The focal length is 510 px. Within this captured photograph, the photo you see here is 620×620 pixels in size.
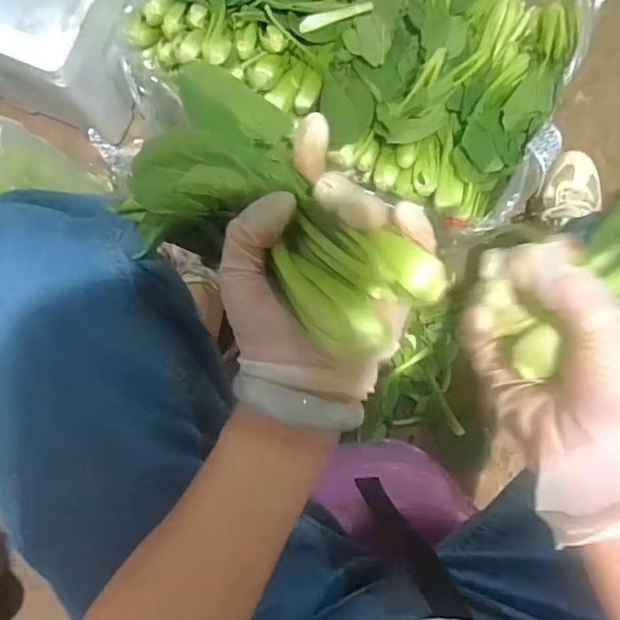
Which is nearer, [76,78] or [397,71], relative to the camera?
[76,78]

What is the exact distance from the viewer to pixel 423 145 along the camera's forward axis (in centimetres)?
62.2

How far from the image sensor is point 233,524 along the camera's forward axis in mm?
248

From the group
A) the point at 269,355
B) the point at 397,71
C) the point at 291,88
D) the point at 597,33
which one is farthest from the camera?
the point at 597,33

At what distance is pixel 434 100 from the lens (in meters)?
0.626

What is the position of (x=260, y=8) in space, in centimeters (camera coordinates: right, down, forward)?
(-5.6, -33.9, 57.8)

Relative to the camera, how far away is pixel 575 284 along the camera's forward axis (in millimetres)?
216

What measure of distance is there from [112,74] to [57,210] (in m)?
0.407

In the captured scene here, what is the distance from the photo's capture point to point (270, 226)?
0.253 meters

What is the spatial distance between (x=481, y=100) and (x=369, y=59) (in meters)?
0.144

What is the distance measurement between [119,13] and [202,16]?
3.85 inches

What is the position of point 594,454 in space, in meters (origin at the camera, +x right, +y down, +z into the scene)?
(0.121, 0.061, 0.218)

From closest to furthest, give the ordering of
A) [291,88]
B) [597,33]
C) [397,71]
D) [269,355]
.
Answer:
[269,355]
[291,88]
[397,71]
[597,33]

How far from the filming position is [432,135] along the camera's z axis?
2.055ft

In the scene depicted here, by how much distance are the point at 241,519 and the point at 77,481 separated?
3.32 inches

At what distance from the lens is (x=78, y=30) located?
0.535m

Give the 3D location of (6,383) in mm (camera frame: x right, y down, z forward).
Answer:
(-138, 33, 233)

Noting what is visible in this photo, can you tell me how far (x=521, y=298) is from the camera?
0.775 feet

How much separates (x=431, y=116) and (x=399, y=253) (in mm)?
451

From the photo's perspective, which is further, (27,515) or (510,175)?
(510,175)

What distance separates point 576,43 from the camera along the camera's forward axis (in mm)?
610

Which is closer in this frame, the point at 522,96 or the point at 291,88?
the point at 291,88

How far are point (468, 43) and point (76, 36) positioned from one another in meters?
0.462
